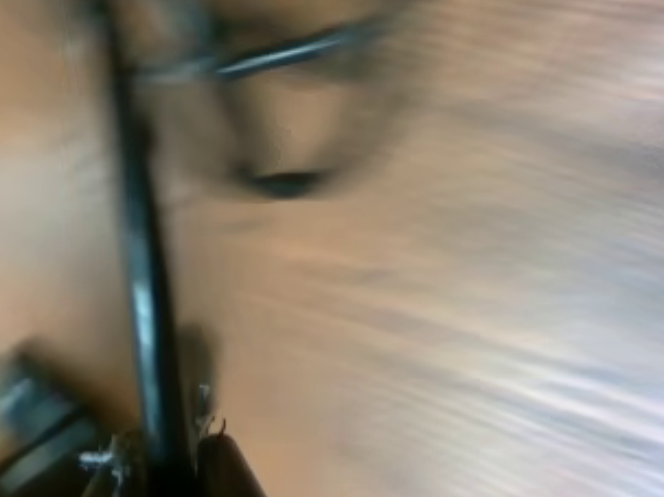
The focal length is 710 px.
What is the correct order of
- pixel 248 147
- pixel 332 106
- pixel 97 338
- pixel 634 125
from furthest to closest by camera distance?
1. pixel 97 338
2. pixel 248 147
3. pixel 332 106
4. pixel 634 125

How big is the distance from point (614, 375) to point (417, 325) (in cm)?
8.4

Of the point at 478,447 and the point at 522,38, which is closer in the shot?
the point at 522,38

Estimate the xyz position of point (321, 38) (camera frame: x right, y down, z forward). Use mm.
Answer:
(-6, -99, 333)

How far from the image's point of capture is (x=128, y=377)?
0.511 metres

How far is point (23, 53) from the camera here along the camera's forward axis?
18.54 inches

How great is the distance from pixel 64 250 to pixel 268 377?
200 millimetres

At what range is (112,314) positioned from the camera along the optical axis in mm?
500

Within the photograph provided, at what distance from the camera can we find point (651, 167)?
276 mm

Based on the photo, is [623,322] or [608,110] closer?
[608,110]

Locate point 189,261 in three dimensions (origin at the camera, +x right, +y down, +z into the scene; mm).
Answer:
(-89, 8, 434)

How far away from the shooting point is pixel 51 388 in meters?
0.554

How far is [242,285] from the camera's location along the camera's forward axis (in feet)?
1.356

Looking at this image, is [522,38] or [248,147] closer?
[522,38]

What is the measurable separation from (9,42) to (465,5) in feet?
1.132

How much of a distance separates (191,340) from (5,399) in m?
0.242

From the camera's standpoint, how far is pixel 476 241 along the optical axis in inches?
12.72

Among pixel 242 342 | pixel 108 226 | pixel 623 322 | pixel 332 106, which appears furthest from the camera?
pixel 108 226

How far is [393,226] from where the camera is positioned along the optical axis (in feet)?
1.129

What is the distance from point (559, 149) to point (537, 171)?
0.012 meters

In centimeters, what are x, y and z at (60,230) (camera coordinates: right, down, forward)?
(-20.5, -1.3, 51.0)

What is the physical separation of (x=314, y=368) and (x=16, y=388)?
0.315 m

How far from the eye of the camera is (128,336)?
1.628 ft
